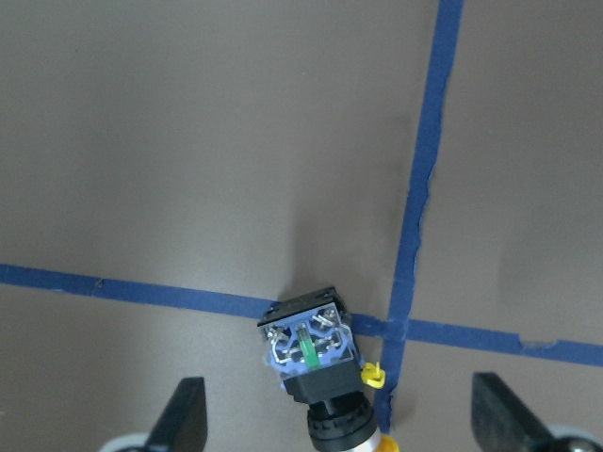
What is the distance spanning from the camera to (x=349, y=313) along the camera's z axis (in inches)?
7.51

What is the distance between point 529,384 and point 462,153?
4.28 inches

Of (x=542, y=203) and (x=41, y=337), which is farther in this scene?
(x=41, y=337)

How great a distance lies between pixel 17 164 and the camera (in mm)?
201

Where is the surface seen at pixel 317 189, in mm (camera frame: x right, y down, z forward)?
(7, -17, 192)

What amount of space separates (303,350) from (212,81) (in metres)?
0.120

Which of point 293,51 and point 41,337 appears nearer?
point 293,51

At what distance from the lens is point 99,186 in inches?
7.85

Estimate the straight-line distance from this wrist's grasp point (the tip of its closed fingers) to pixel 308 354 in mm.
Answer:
19

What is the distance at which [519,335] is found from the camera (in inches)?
7.65

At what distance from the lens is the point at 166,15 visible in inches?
7.36

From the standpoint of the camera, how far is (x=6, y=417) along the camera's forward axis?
22.0 centimetres

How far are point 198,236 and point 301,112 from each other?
0.072 m

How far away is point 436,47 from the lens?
181 millimetres

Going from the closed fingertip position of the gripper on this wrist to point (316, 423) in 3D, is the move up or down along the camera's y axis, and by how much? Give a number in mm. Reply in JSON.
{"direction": "down", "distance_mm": 24}

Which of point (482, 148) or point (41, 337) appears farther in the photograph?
point (41, 337)

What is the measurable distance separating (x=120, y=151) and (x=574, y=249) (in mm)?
204

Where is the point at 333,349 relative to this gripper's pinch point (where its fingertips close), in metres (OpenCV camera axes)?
(0.000, -0.009, 0.014)

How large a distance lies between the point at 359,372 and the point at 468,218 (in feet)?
0.263

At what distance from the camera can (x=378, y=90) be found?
0.606ft

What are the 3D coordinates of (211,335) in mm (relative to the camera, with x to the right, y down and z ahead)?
(-43, 51, 205)

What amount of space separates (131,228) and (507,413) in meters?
0.165

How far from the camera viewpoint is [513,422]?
4.57 inches

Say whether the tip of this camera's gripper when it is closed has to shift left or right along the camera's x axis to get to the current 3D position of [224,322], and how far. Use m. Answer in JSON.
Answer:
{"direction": "left", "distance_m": 0.049}

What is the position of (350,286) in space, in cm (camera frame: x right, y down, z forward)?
(2.2, 2.7, 19.7)
